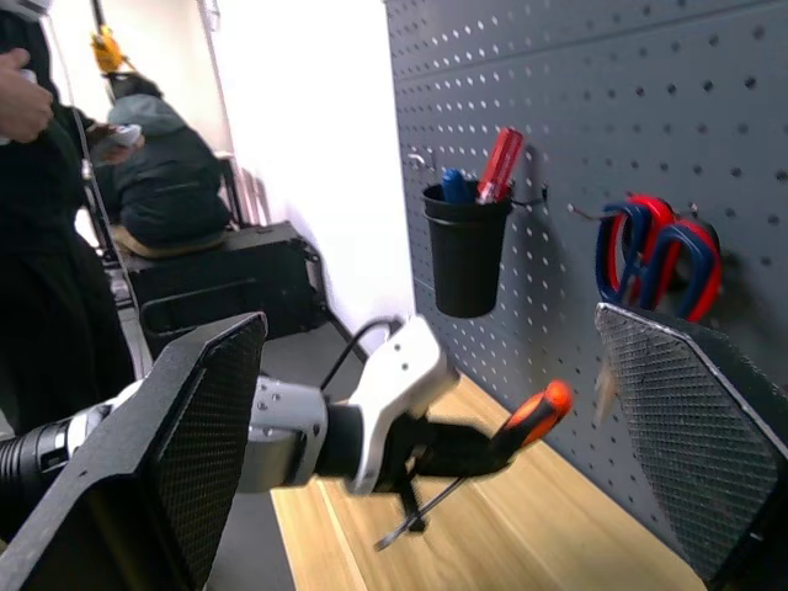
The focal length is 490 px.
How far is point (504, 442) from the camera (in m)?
0.333
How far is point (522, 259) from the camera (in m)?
0.507
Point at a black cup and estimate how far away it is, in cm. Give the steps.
Pixel: (466, 233)
Endpoints: (432, 251), (501, 251)
Span in the image = 501 - 432 = 69 px
Physical span ~ 6.3 cm
Depth = focal length * physical span / span in the image = 490 * 6.3 / 69 = 44.7 cm
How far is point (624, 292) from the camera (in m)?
0.330
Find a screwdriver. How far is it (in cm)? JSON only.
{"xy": [543, 411], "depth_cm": 32.7}
